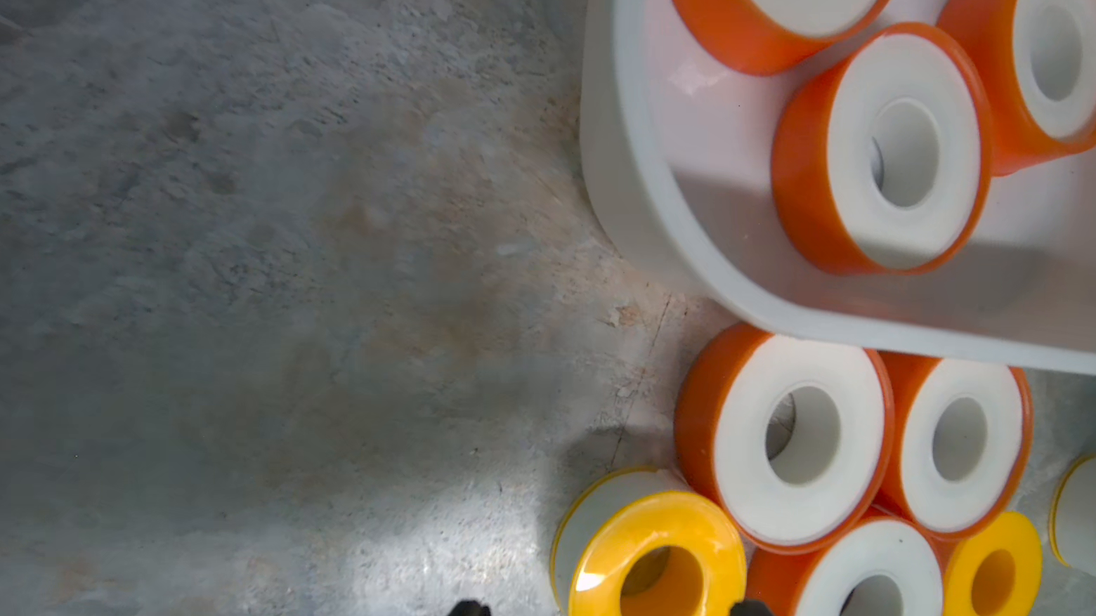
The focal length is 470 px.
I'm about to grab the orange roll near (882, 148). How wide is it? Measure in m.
roughly 0.08 m
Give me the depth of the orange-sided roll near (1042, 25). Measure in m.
roughly 0.17 m
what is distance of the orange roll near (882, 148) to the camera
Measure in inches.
roughly 6 in
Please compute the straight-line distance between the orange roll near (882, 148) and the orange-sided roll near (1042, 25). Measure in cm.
roughly 8 cm
